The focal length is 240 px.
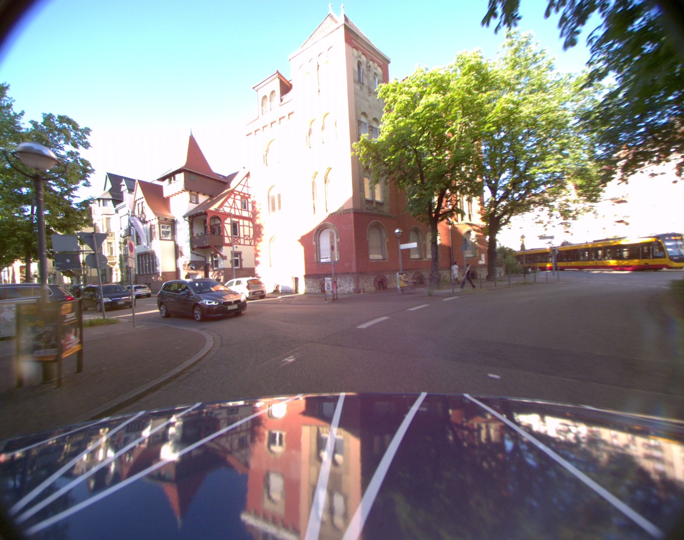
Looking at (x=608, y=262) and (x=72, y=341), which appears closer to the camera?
(x=72, y=341)

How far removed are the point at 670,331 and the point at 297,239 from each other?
16.6 metres

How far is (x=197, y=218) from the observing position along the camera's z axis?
27.9 meters

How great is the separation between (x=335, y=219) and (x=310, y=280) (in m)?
4.51

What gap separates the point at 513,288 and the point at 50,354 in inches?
767

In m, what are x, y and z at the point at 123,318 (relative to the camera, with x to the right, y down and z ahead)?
(-10.84, 2.25, 11.84)

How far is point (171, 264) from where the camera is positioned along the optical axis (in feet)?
95.4

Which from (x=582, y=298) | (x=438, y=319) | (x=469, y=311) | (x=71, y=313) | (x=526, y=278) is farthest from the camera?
(x=526, y=278)

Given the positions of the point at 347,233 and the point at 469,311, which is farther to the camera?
the point at 347,233

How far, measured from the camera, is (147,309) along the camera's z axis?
14320 millimetres

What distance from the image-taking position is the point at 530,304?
9.34 meters

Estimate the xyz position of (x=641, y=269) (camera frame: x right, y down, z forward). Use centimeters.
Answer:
(2840, -29, 2287)

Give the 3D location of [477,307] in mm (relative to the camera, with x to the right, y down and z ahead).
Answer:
(5293, 1355, 9491)

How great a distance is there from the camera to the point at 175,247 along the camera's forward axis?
29450 mm

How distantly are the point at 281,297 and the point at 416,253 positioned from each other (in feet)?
36.3

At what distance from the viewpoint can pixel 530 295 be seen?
1201 centimetres

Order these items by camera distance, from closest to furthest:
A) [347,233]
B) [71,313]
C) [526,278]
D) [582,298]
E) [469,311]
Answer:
1. [71,313]
2. [469,311]
3. [582,298]
4. [347,233]
5. [526,278]

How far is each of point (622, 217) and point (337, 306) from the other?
56676 millimetres

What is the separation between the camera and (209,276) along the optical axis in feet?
96.4

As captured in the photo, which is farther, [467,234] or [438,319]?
[467,234]

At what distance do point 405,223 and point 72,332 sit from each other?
17.9 metres

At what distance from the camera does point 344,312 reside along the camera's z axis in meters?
9.89

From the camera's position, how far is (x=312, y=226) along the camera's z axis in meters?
16.6
